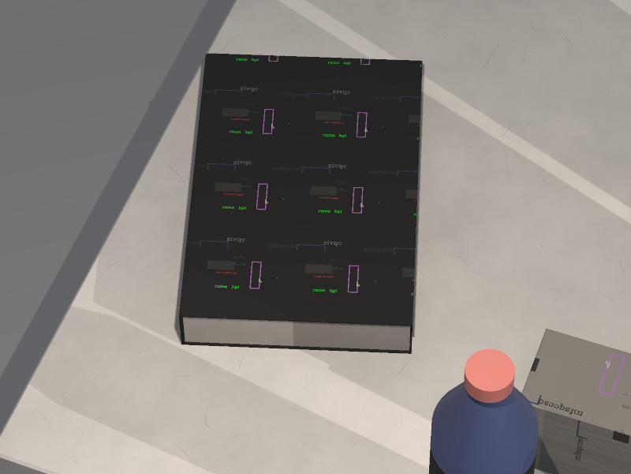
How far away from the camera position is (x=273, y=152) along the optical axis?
5.997ft

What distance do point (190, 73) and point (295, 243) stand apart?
45.40 inches

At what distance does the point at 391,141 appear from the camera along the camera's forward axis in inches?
72.17

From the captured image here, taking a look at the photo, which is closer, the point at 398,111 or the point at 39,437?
the point at 39,437

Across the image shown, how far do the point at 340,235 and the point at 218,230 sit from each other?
86mm

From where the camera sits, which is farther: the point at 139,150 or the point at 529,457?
the point at 139,150

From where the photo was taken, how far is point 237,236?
178.5 cm

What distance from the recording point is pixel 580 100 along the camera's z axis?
1899mm

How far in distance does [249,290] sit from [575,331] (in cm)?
23.0

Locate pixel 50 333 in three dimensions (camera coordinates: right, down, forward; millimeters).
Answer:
(-282, 103, 2703)

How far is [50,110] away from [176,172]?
1.041 m

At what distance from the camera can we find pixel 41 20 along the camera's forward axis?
116.47 inches

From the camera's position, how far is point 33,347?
2.693 meters

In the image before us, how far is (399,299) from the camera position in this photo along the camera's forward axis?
1752 millimetres

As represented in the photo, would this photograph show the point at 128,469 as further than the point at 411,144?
No

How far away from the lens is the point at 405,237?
1783 millimetres

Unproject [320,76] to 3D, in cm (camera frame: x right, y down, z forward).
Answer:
(0.4, -11.8, 186.9)
